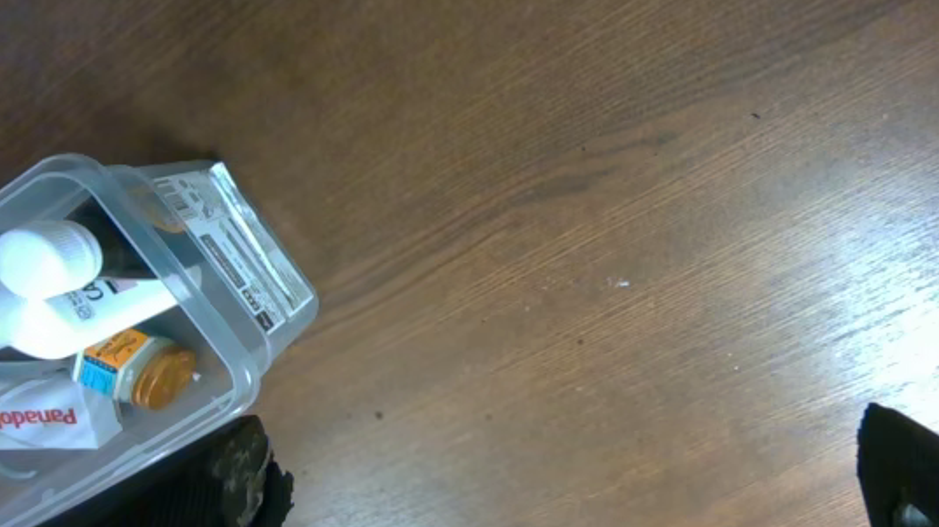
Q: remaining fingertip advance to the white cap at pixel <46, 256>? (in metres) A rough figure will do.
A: Around 0.13 metres to go.
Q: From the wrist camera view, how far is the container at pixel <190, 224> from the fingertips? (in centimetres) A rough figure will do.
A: I estimate 24 centimetres.
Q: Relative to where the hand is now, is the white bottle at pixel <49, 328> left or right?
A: The white bottle at pixel <49, 328>? left.
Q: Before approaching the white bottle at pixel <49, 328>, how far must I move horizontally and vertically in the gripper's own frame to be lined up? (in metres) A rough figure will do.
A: The gripper should go 0.22 metres left and 0.07 metres down.
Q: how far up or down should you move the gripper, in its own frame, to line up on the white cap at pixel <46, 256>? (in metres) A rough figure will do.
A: In the end effector's frame, the vertical correction needed to align with the white cap at pixel <46, 256> is 0.03 metres down.
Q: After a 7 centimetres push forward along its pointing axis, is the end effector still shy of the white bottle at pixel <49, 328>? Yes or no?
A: Yes.
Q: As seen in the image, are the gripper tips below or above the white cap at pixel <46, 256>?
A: The gripper tips appear below the white cap at pixel <46, 256> in the image.
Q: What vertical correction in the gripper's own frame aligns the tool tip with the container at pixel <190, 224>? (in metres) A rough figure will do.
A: The up/down offset of the container at pixel <190, 224> from the tool axis, in the tool frame, is 0.03 metres down.
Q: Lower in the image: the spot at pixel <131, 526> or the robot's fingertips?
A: The spot at pixel <131, 526> is lower in the image.
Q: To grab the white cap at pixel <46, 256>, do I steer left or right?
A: Left, judging by the image.
